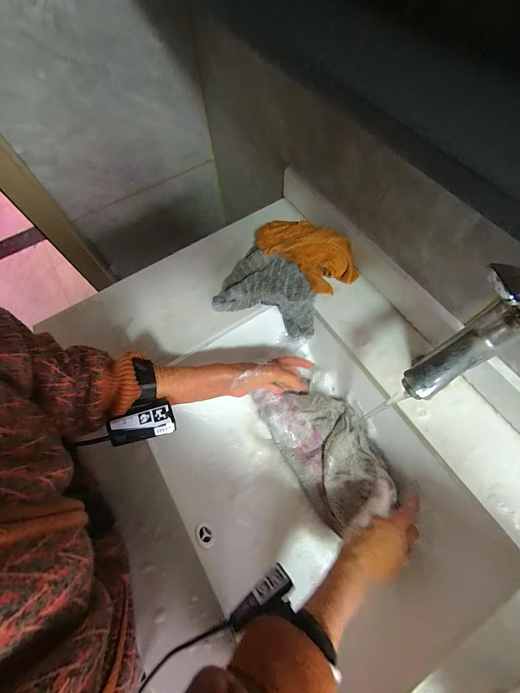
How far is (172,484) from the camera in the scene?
1.238 ft

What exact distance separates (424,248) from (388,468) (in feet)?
1.090

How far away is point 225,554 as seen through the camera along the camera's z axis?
35.9cm

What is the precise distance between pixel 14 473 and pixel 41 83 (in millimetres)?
650

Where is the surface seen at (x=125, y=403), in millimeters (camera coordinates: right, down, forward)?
(-149, 63, 315)

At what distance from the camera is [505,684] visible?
26.1cm

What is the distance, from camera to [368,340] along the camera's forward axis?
0.408 m

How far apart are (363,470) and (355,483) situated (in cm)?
2.6

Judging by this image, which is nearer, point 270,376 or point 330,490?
point 270,376

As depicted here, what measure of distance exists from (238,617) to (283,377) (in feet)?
0.839

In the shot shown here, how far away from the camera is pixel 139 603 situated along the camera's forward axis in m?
0.301

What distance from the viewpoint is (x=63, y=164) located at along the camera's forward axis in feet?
1.914

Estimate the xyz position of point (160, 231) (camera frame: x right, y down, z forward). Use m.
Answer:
(-0.295, -0.343, 0.842)

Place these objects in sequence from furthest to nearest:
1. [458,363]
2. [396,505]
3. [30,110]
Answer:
[30,110] > [396,505] > [458,363]

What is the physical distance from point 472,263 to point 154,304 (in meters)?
0.436

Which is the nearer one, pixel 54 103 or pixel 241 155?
pixel 54 103

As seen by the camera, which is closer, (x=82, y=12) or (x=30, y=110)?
(x=82, y=12)

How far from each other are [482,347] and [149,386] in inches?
13.78

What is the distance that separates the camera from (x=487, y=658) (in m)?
0.271

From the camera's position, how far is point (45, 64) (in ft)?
1.524

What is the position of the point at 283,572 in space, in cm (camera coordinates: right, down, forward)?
(2.5, 24.5, 30.7)

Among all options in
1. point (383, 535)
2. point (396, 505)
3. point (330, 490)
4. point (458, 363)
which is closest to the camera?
point (458, 363)

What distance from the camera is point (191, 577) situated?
0.315 meters
